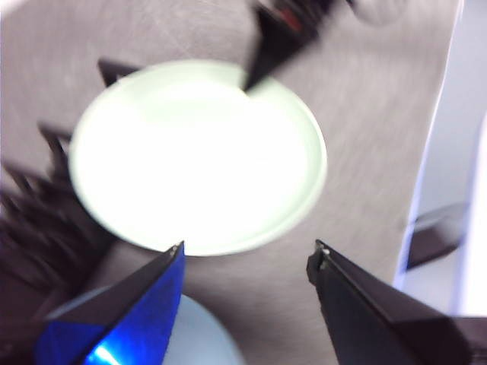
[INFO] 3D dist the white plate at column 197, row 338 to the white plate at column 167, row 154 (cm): 16
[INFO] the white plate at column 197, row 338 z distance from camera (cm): 29
